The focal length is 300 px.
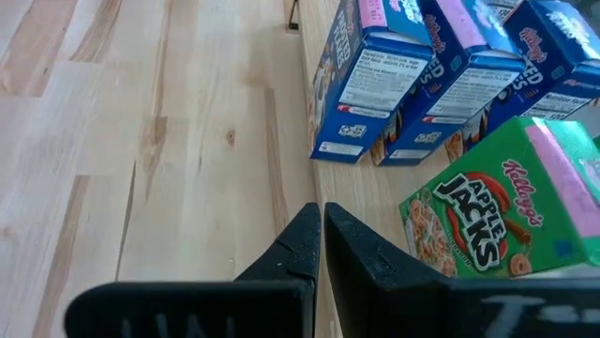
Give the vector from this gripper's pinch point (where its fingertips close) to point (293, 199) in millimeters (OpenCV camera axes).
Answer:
(-15, 11, 173)

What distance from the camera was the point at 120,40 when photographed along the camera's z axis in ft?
1.084

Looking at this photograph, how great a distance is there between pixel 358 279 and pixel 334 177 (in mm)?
187

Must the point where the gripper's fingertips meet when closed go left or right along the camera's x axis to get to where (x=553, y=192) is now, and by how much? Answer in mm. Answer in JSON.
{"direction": "right", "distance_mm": 100}

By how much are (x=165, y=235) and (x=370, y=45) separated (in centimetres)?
20.5

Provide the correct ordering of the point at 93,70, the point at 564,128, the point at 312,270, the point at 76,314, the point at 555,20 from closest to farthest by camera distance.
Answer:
the point at 76,314 → the point at 312,270 → the point at 564,128 → the point at 555,20 → the point at 93,70

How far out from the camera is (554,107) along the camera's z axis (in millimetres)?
212

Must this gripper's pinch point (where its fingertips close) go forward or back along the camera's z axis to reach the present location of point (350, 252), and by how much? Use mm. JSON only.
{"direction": "back", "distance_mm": 38}

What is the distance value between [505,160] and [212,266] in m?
0.210

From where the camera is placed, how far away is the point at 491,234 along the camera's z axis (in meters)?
0.160

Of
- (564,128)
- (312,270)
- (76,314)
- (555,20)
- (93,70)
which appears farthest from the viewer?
(93,70)

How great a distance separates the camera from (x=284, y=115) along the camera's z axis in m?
0.328

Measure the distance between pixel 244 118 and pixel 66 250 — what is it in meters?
0.185

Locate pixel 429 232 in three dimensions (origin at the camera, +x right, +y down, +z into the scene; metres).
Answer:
(0.090, 0.045, 0.209)

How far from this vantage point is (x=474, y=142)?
10.09 inches

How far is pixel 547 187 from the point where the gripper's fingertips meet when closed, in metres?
0.103

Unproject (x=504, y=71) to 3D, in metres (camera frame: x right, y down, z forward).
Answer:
(0.116, -0.054, 0.171)

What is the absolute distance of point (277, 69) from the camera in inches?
14.13

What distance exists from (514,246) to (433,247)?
0.062 m

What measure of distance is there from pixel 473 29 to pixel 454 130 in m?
0.074

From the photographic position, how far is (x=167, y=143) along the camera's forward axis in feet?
0.930

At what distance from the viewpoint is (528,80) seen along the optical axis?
0.694ft

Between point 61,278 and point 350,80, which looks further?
point 61,278

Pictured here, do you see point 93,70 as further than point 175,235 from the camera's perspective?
Yes

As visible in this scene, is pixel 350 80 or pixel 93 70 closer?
pixel 350 80

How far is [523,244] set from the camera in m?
0.142

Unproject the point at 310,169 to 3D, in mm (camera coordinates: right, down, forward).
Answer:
(12, 2, 302)
